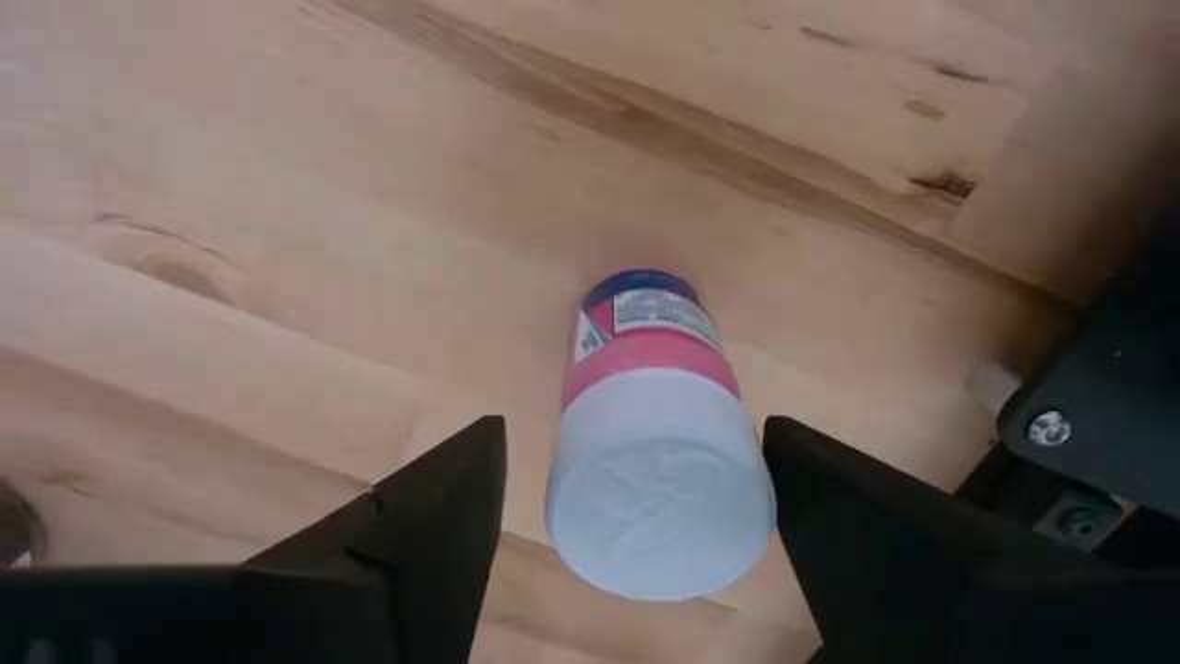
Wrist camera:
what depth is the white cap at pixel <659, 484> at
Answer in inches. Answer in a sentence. The white cap at pixel <659, 484> appears at a camera distance of 3.6 in.
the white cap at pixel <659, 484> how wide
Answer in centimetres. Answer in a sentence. Measured across, the white cap at pixel <659, 484> comes to 3.5 cm.
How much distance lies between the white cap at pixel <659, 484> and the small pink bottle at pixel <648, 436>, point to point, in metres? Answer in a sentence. The distance of the white cap at pixel <659, 484> from the small pink bottle at pixel <648, 436> is about 0.008 m.
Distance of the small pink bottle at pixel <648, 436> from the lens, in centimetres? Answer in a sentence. The depth of the small pink bottle at pixel <648, 436> is 9.0 cm.
